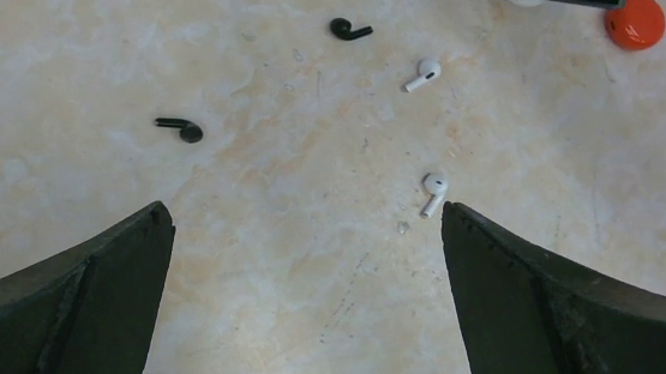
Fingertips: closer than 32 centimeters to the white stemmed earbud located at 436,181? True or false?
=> True
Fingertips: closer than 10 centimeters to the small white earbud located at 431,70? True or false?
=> False
